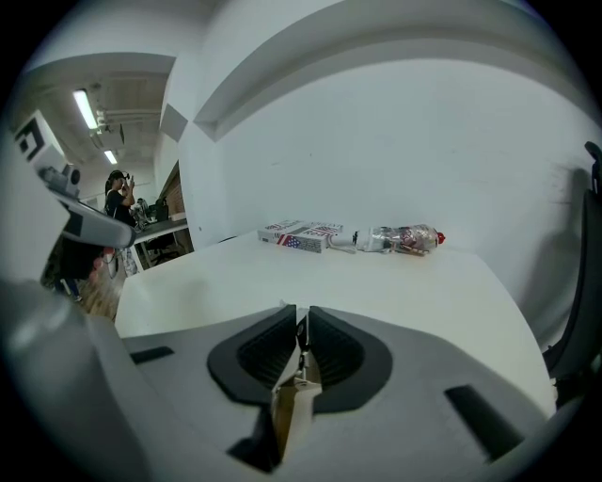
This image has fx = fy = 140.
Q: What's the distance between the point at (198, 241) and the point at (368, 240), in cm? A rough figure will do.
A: Roughly 111 centimeters.
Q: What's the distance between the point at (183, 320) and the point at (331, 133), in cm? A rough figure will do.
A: Roughly 59 centimeters.
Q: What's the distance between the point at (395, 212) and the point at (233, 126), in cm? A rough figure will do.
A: Roughly 91 centimeters.
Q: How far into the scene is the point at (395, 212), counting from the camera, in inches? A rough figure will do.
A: Roughly 14 inches.
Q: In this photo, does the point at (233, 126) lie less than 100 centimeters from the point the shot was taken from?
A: Yes.
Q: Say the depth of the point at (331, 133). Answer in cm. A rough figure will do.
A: Roughly 39 centimeters.
